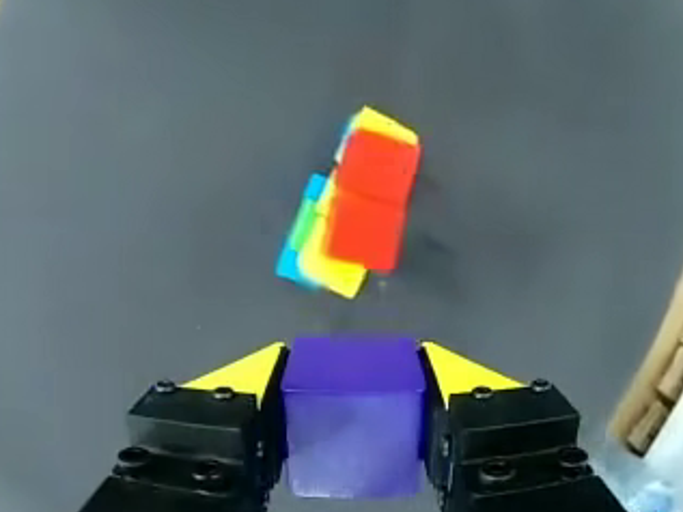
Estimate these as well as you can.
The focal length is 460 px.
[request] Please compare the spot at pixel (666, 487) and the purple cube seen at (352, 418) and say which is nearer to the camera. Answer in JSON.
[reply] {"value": "purple cube seen at (352, 418)"}
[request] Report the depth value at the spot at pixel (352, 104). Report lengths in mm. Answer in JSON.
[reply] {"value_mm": 309}
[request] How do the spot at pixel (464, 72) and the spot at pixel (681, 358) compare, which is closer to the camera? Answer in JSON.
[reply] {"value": "spot at pixel (464, 72)"}
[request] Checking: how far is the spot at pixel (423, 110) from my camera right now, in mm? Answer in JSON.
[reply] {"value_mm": 315}
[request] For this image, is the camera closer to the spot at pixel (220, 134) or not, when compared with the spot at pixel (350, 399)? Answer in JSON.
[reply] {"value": false}
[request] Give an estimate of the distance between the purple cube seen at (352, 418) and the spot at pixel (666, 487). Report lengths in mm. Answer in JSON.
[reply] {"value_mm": 1383}
